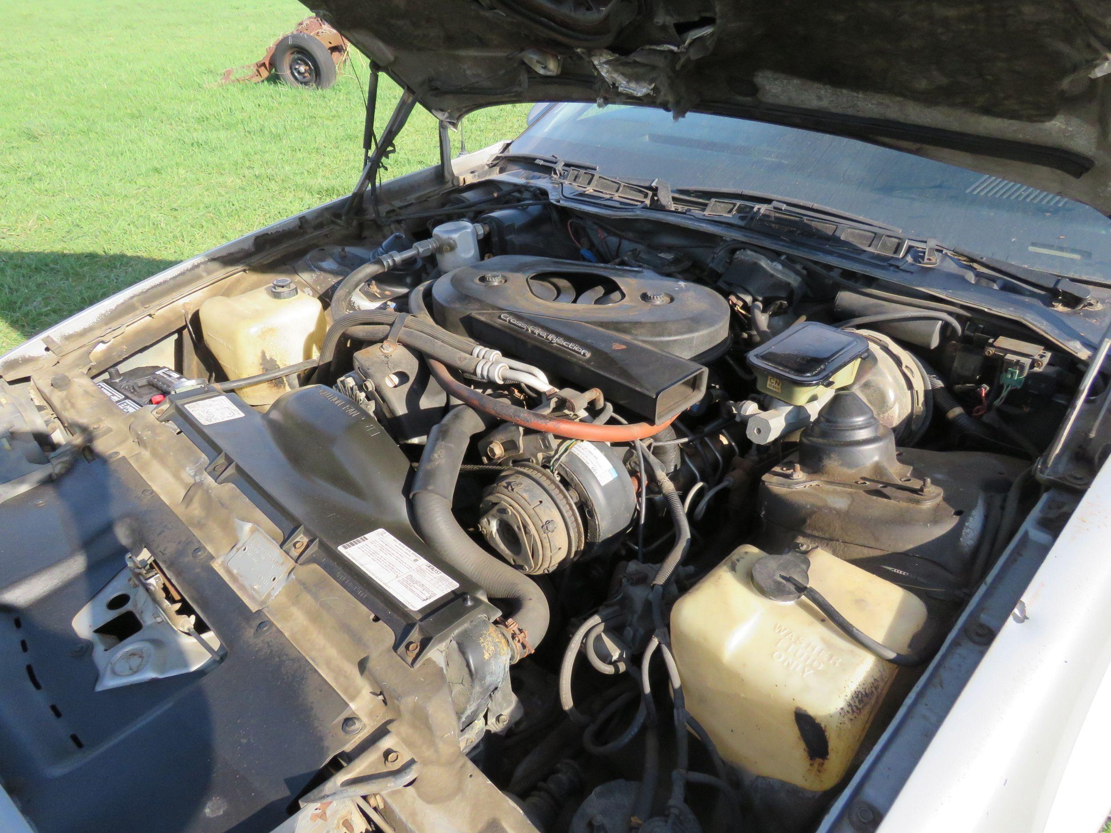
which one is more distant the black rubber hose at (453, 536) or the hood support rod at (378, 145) the hood support rod
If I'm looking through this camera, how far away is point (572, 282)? 1.4 meters
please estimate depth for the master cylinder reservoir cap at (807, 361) 1.0 meters
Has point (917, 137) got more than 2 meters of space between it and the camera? nope
